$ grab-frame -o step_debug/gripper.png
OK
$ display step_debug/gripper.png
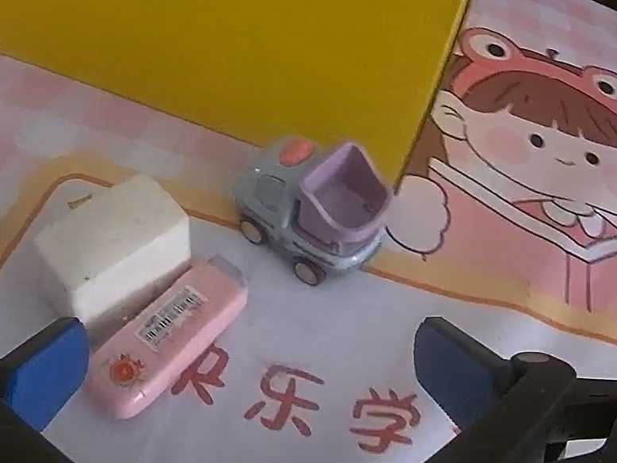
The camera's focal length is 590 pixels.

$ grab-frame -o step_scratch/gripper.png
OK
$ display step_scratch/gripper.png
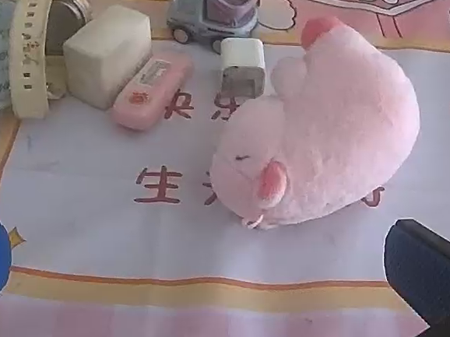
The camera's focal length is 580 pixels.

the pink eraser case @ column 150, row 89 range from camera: 0.335 m
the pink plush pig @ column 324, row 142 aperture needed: 0.072 m
